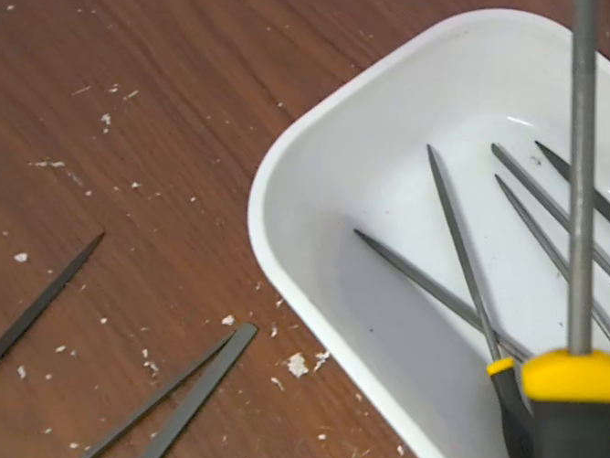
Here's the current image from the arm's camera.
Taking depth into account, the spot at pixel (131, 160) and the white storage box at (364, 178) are 137 mm apart.
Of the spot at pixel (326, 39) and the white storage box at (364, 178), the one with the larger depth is the spot at pixel (326, 39).
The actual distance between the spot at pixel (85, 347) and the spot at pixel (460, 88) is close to 207 mm.
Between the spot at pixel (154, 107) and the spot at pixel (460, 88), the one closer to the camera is the spot at pixel (460, 88).
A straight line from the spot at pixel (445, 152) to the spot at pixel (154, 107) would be 171 mm long.
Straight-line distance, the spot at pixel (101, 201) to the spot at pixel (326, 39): 148 mm.
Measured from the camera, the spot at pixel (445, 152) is 328 mm away.
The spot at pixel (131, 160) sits 388 mm from the camera.
